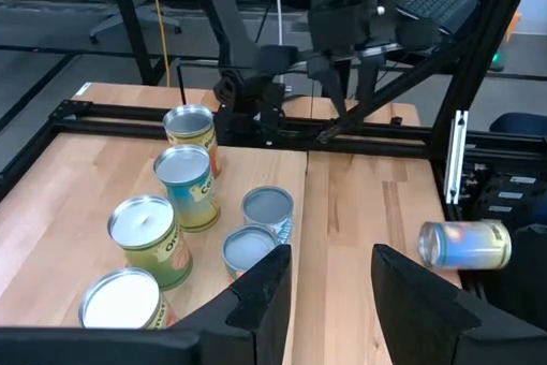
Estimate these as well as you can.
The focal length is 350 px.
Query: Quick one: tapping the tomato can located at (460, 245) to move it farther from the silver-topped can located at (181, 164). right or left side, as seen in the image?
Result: left
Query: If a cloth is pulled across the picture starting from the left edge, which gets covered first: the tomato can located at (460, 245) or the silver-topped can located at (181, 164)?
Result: the silver-topped can
